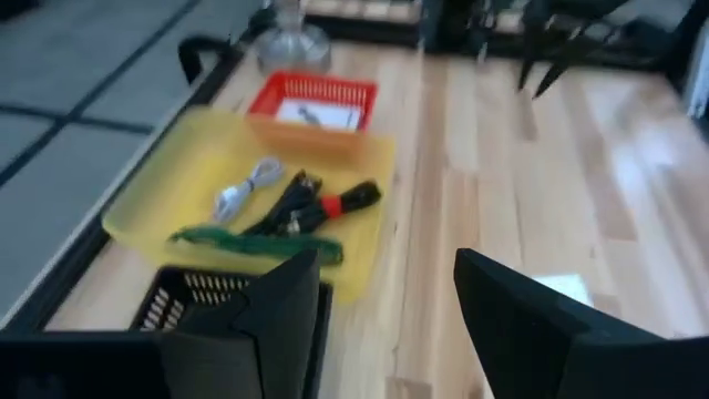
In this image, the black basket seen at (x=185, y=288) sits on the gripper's left.
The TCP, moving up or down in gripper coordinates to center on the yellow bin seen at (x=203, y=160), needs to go 0.05m down.
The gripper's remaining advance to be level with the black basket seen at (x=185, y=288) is 0.18m.
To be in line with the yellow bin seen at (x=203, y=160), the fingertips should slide 0.21m left.
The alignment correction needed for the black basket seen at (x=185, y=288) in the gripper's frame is 0.17m left and 0.13m down.
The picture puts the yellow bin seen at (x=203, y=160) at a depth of 0.45m.
